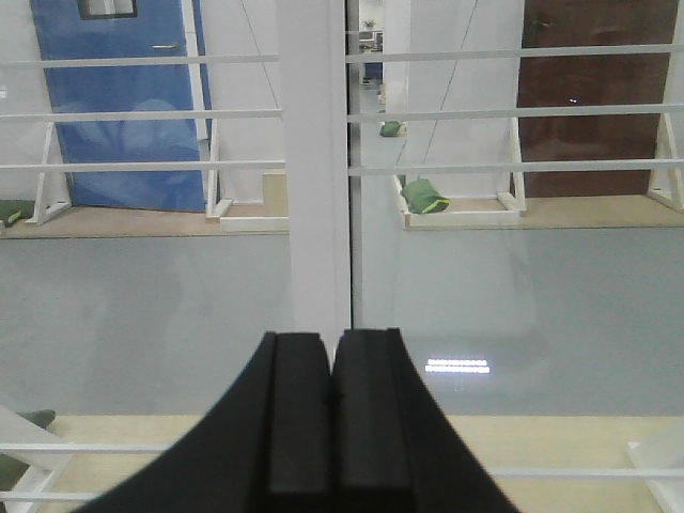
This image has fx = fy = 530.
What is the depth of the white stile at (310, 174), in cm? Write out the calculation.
True span ~ 7.4 cm
Edges: (287, 175), (347, 173)
Span in the image = sqrt((347 - 287)**2 + (175 - 173)**2) = 60 px
Depth = focal length * true span / span in the image = 530 * 7.4 / 60 = 65.4 cm
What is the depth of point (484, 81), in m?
0.617
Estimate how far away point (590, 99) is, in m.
0.621
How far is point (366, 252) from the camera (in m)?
0.693
